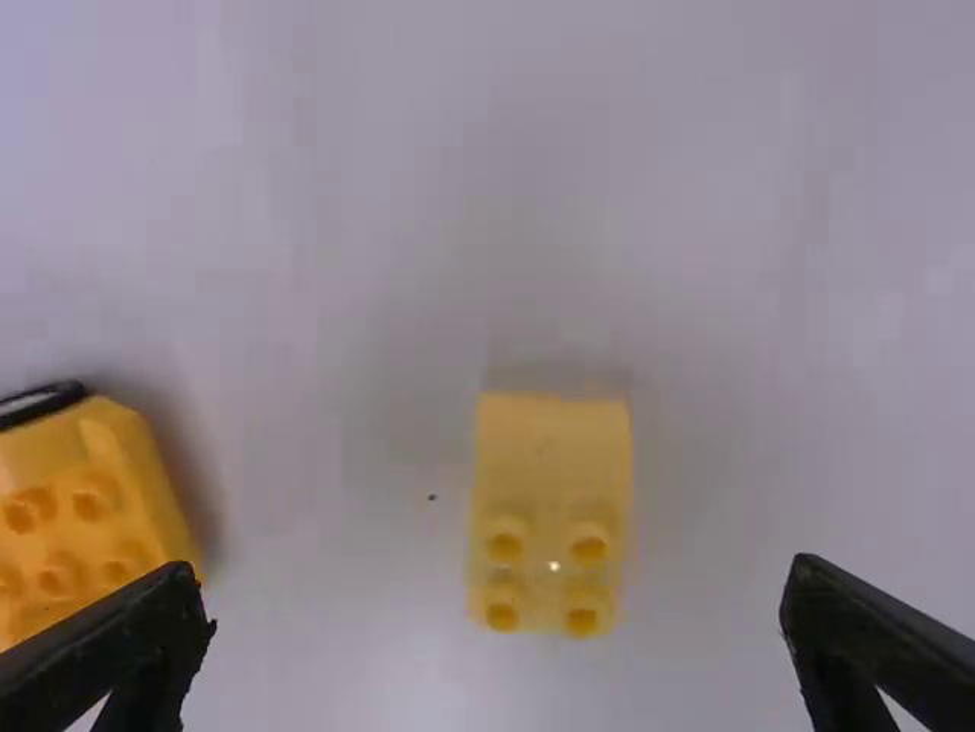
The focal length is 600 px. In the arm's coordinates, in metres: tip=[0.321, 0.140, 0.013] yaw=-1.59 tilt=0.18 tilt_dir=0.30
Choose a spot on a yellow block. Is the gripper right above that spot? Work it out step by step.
Yellow block: at (553, 481)
Where the gripper would land: (500, 514)
Gap right in the image ≈ 0.010 m
Gap up in the image ≈ 0.005 m
Image right, in the arm's axes = (cos(yaw), sin(yaw)) = (cos(-1.59), sin(-1.59)) = (-0.019, -1.000)
Image up, in the arm's axes = (-sin(yaw), cos(yaw)) = (1.000, -0.019)
Move = gap right · image right + gap up · image up = 0.010 · (-0.019, -1.000) + 0.005 · (1.000, -0.019) = (0.005, -0.010) m
Target = tip + move = (0.321, 0.140) + (0.005, -0.010) = (0.326, 0.130) m
Distance to move = √(0.005² + (-0.010)²) = 0.011 m
Lined up (within 0.02 m)? 0.011 < 0.02, so yes
